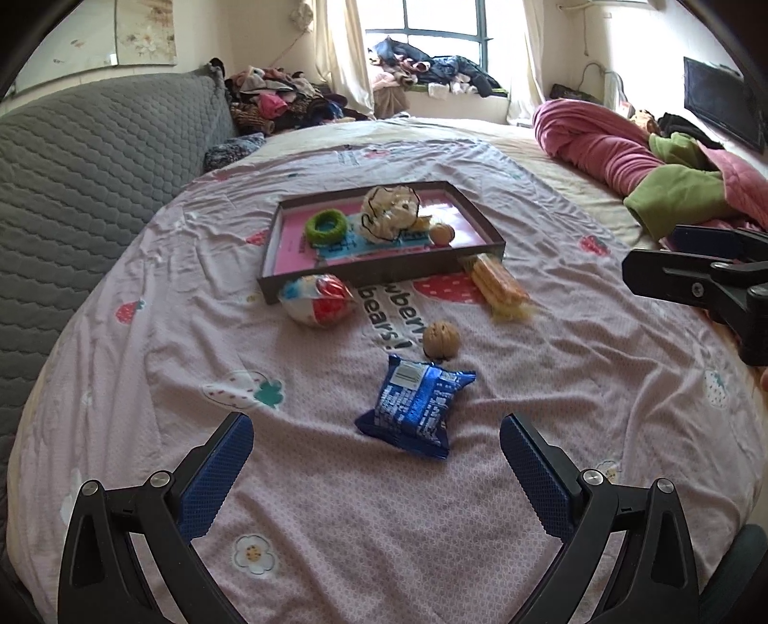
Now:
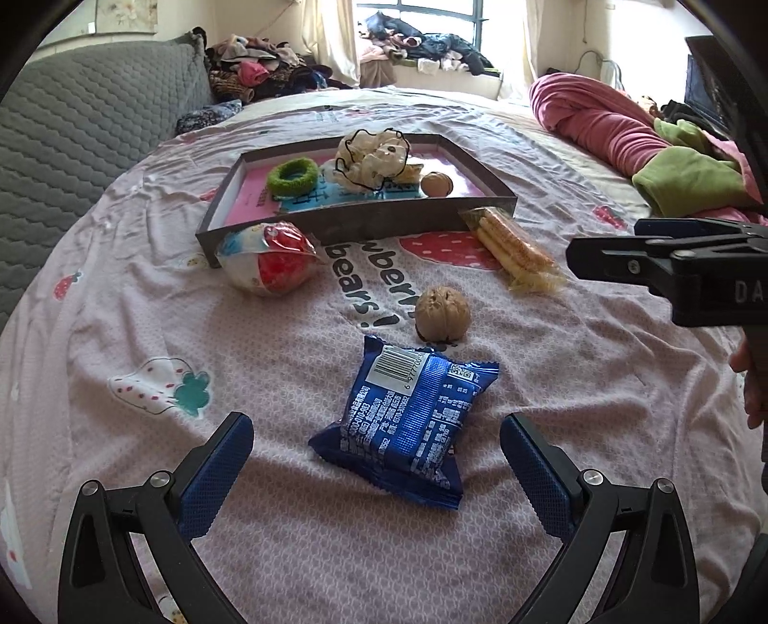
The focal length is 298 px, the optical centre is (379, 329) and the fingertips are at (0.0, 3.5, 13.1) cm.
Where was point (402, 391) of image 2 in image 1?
[412, 387]
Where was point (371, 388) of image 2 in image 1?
[393, 386]
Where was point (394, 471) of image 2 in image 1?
[407, 436]
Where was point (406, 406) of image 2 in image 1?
[414, 396]
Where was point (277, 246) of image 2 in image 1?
[327, 294]
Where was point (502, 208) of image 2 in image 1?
[492, 253]
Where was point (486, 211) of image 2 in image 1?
[477, 258]
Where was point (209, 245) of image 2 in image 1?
[270, 289]
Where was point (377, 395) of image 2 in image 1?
[396, 390]
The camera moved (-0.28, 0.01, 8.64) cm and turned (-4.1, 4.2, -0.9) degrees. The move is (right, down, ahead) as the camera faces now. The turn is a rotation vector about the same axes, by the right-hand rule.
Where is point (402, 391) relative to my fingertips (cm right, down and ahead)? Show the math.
Match in image 1: (412, 387)
Lens distortion: small
With the camera's turn undone = (412, 387) rotated by (4.1, -4.2, 0.9) degrees = (389, 365)
Disparity in y = 365 − 391 = -26 px
Pixels from centre = 365 − 329 = 36 px
Depth = (focal length × move down − pixels from centre × move ahead) ÷ disparity = (298 × 0.01 − 36 × 8.64) ÷ (-26) = (2.98 − 311.04) ÷ (-26) = -308.06 ÷ (-26) = 11.8 cm
Right of the camera = (x − centre x) × depth ÷ focal length = (402 − 379) × 11.8 ÷ 298 = 0.9 cm
Down from the camera = (y − centre y) × depth ÷ focal length = (391 − 329) × 11.8 ÷ 298 = 2.5 cm
From the fingertips = (right, down, depth) − fingertips = (0.9, 2.5, 11.8) − (0.0, 3.5, 13.1) = (0.9, -1.0, -1.3) cm
Between the fingers? maybe
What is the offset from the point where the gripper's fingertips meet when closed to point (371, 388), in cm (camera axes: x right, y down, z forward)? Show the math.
Match in image 1: (393, 386)
Lens distortion: small
With the camera's turn undone = (393, 386) rotated by (4.1, -4.2, 0.9) degrees = (370, 364)
Disparity in y = 364 − 388 = -24 px
Pixels from centre = 364 − 329 = 35 px
Depth = (focal length × move down − pixels from centre × move ahead) ÷ disparity = (298 × 0.01 − 35 × 8.64) ÷ (-24) = (2.98 − 302.4) ÷ (-24) = -299.42 ÷ (-24) = 12.5 cm
Right of the camera = (x − centre x) × depth ÷ focal length = (371 − 379) × 12.5 ÷ 298 = -0.3 cm
Down from the camera = (y − centre y) × depth ÷ focal length = (388 − 329) × 12.5 ÷ 298 = 2.5 cm
From the fingertips = (right, down, depth) − fingertips = (-0.3, 2.5, 12.5) − (0.0, 3.5, 13.1) = (-0.3, -1.0, -0.6) cm
Between the fingers? maybe
